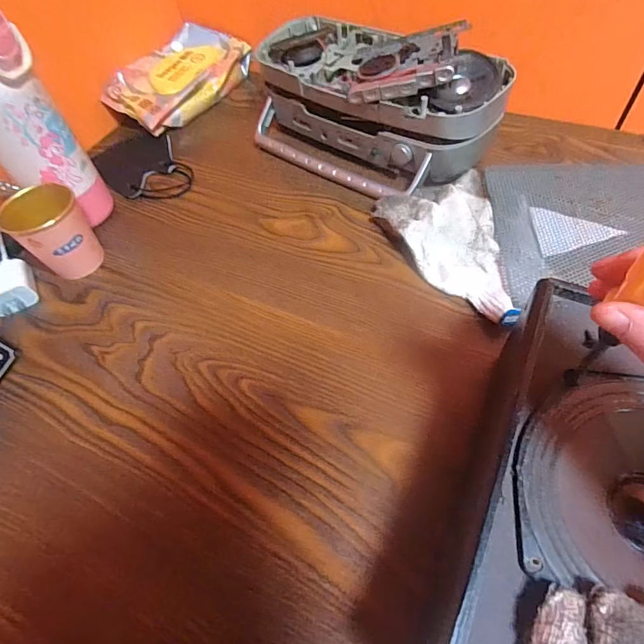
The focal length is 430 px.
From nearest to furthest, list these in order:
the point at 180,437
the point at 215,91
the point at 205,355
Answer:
the point at 180,437 → the point at 205,355 → the point at 215,91

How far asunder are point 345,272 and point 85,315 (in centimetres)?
24.7

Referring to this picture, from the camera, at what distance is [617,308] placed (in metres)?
0.145

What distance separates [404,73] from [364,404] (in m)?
0.303

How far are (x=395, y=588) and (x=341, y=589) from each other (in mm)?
34

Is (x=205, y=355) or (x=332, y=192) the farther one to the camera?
(x=332, y=192)

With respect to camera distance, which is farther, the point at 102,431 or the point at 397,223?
the point at 397,223

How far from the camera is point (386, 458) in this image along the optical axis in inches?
12.07

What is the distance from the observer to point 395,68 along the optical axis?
1.341 ft

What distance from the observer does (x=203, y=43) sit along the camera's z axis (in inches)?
23.04

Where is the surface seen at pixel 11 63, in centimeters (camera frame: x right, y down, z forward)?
(-24.1, -20.1, 33.1)

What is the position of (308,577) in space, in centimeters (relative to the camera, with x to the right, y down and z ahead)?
(-0.8, 16.1, 26.8)

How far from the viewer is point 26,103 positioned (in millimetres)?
352

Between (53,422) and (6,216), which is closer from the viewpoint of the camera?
(53,422)

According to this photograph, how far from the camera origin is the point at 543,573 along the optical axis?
7.35 inches

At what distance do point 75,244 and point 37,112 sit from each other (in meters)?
0.112

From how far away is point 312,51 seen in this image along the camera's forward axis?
0.477 metres

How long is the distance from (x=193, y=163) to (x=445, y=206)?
0.306 meters

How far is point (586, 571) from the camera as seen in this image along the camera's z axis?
0.609 ft

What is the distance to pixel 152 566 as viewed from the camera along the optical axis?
0.272 metres

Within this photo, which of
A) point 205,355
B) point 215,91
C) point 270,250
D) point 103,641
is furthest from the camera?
point 215,91

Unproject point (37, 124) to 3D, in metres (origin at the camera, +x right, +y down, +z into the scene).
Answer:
(-0.244, -0.169, 0.366)

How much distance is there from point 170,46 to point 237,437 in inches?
21.74
